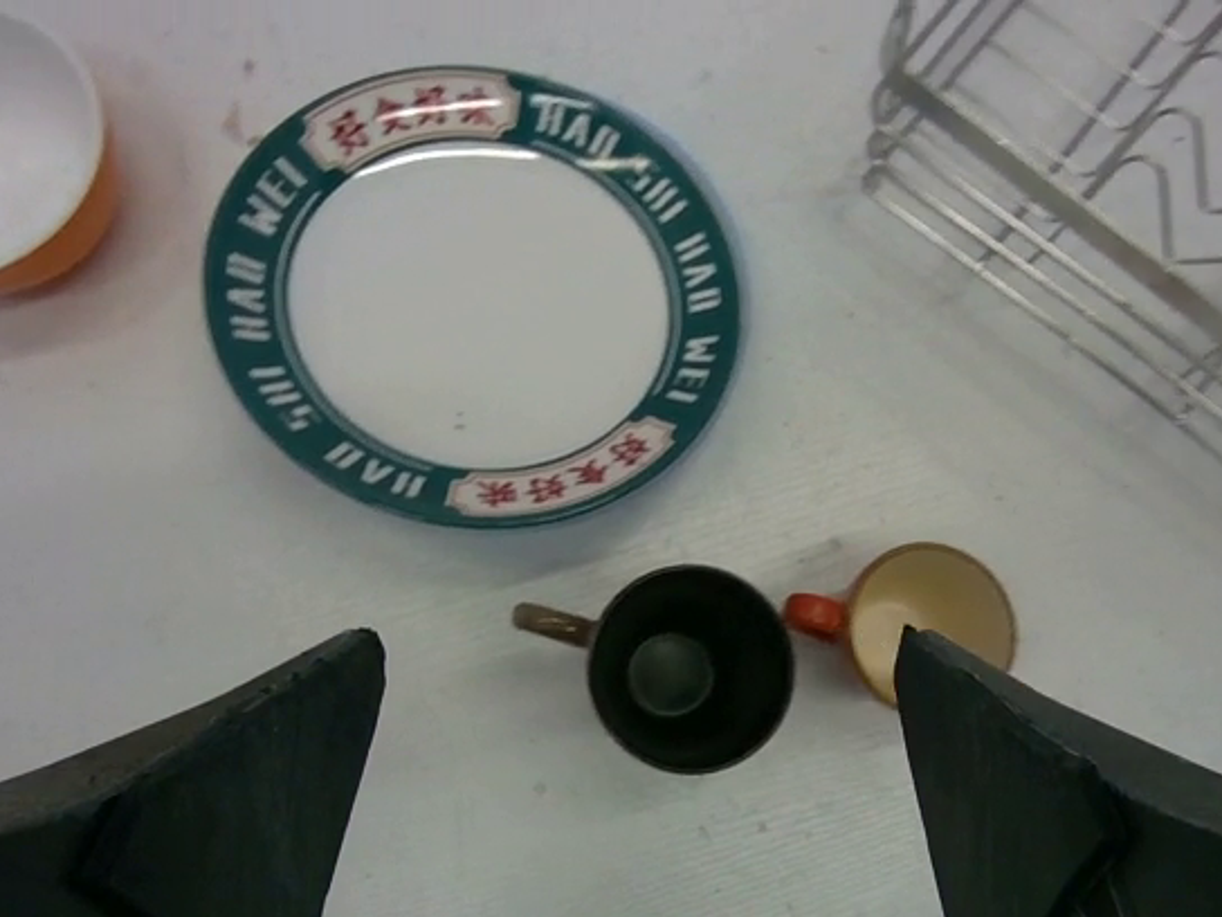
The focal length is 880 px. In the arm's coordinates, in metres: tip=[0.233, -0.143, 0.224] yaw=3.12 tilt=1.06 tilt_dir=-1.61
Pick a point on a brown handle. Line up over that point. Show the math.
Brown handle: at (537, 619)
Spot straight below the gripper: (628, 716)
Gap right in the image ≈ -0.031 m
Gap up in the image ≈ 0.031 m
Image right, in the arm's axes = (cos(yaw), sin(yaw)) = (cos(3.12), sin(3.12)) = (-1.000, 0.022)
Image up, in the arm's axes = (-sin(yaw), cos(yaw)) = (-0.022, -1.000)
Move = gap right * image right + gap up * image up = -0.031 * (-1.000, 0.022) + 0.031 * (-0.022, -1.000) = (0.030, -0.032) m
Goal = tip + move = (0.233, -0.143) + (0.030, -0.032) = (0.263, -0.175) m
Distance to move = sqrt(0.030^2 + (-0.032)^2) = 0.044 m
Lined up before moving (within 0.02 m)? 0.044 >= 0.02, so no
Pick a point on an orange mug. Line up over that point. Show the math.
Orange mug: at (926, 585)
Spot straight below the gripper: (628, 716)
Gap right in the image ≈ 0.111 m
Gap up in the image ≈ 0.049 m
Image right, in the arm's axes = (cos(yaw), sin(yaw)) = (cos(3.12), sin(3.12)) = (-1.000, 0.022)
Image up, in the arm's axes = (-sin(yaw), cos(yaw)) = (-0.022, -1.000)
Move = gap right * image right + gap up * image up = 0.111 * (-1.000, 0.022) + 0.049 * (-0.022, -1.000) = (-0.112, -0.047) m
Goal = tip + move = (0.233, -0.143) + (-0.112, -0.047) = (0.121, -0.190) m
Distance to move = sqrt((-0.112)^2 + (-0.047)^2) = 0.121 m
Lined up before moving (within 0.02 m)? 0.121 >= 0.02, so no
